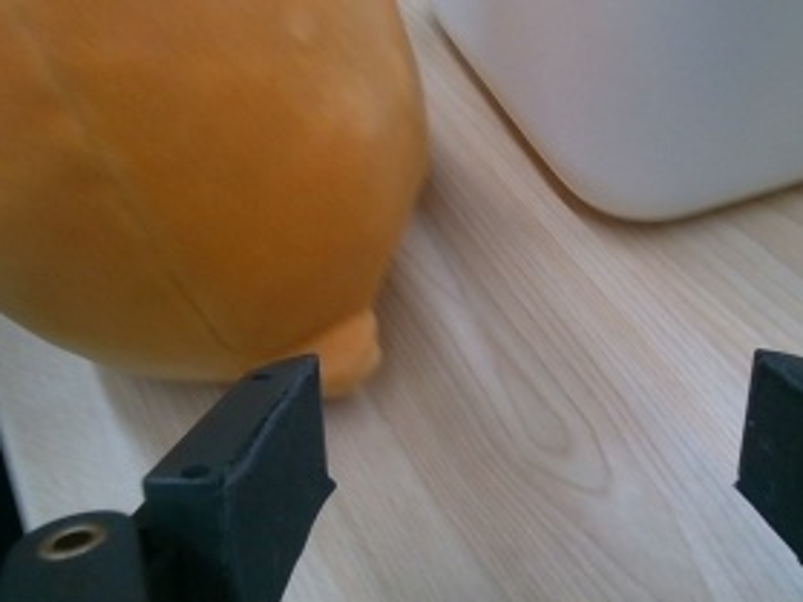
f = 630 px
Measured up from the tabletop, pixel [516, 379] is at zero millimetres.
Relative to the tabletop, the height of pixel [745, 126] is thirty-seven millimetres.
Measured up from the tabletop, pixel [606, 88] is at forty-five millimetres.
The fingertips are fifty millimetres off the tabletop.
